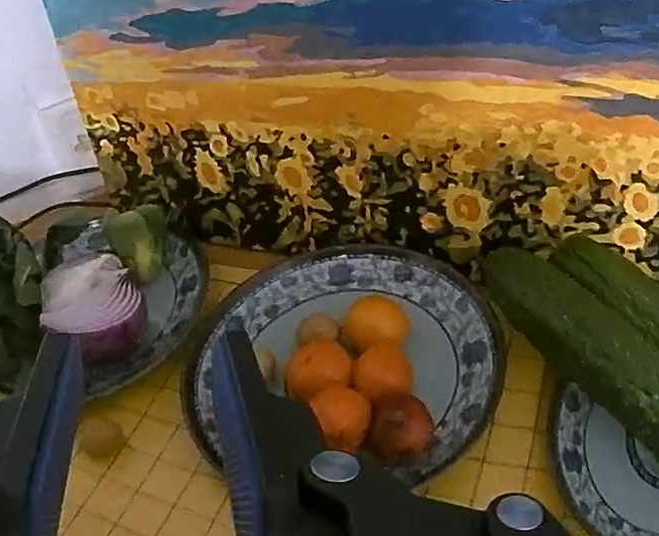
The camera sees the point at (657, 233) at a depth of 13 inches.
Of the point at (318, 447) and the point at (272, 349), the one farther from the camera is the point at (272, 349).
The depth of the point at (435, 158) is 14 inches.
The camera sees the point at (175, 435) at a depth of 13 inches.
